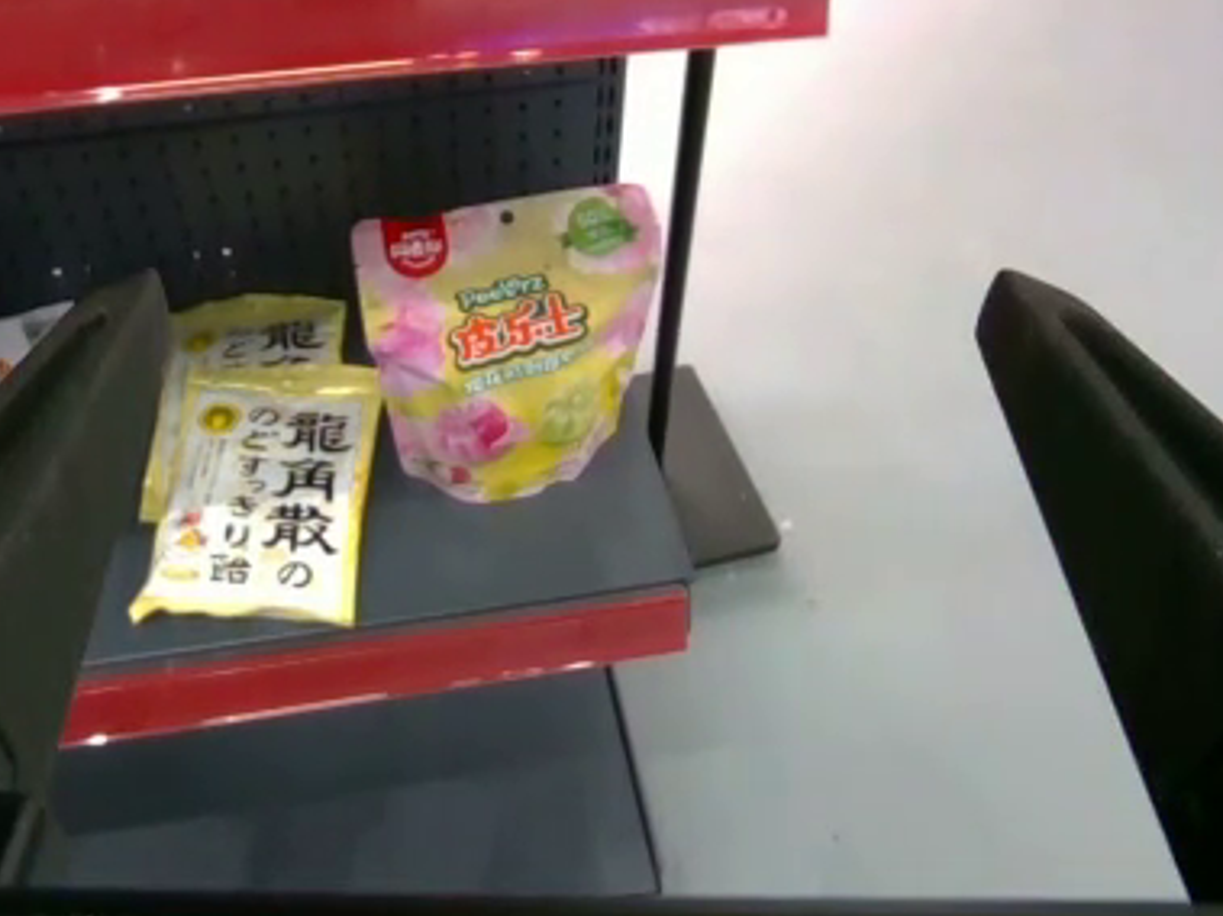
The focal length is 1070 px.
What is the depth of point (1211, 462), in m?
0.094
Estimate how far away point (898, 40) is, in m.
1.985
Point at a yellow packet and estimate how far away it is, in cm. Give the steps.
Pixel: (256, 540)
Edge pixels: (176, 484), (361, 509)
Size in the image = √((361 − 176)² + (509 − 484)²) = 187 px
Physical size ≈ 11.8 cm
Depth = focal length × physical size ÷ size in the image = 1070 × 11.8 ÷ 187 = 67.5 cm
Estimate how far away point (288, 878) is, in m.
0.930
